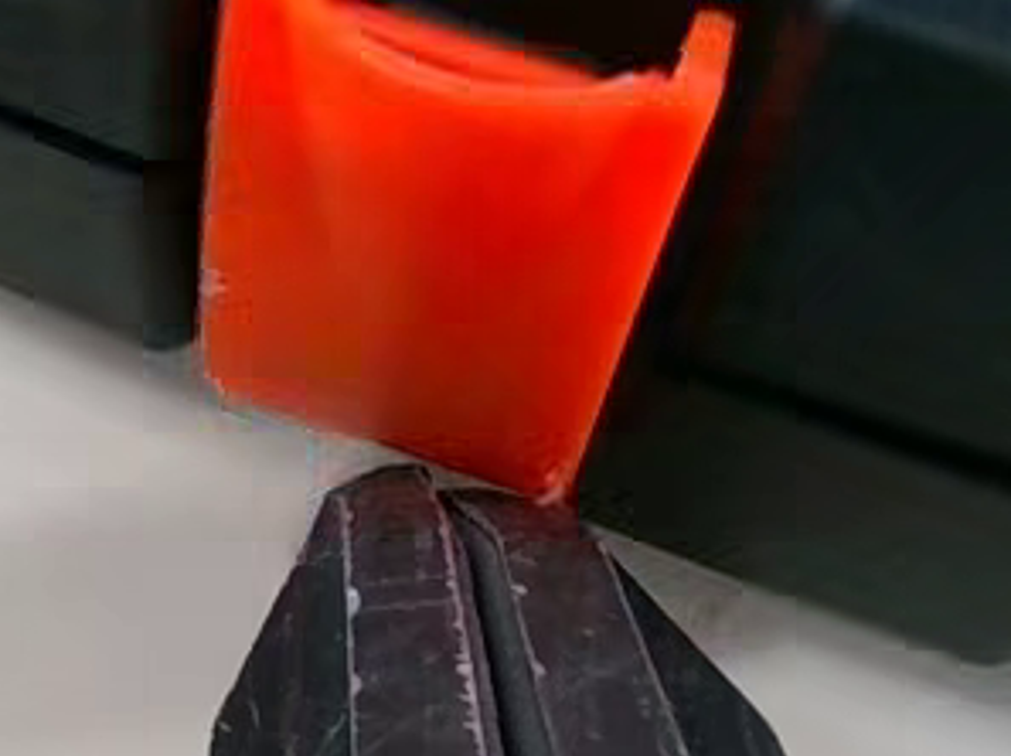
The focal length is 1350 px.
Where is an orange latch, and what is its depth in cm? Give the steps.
Position in the image: (440, 206)
Opposite edges: (213, 119), (653, 263)
Span in pixels = √((653 − 213)² + (263 − 119)²) = 463 px
True span ≈ 2.7 cm
Depth = focal length × true span / span in pixels = 1350 × 2.7 / 463 = 7.9 cm
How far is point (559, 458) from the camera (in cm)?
8.9
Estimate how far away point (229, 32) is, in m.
0.073
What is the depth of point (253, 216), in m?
0.082
